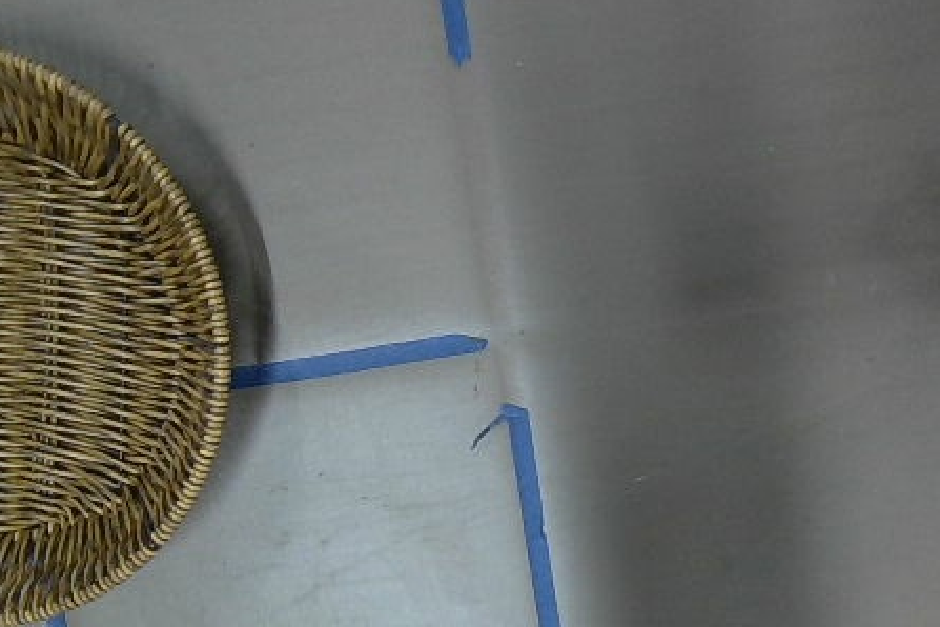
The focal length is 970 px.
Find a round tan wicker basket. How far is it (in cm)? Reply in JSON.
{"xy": [30, 247], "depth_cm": 43.5}
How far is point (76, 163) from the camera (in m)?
0.424
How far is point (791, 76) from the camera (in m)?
0.418
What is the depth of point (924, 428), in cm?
44.0
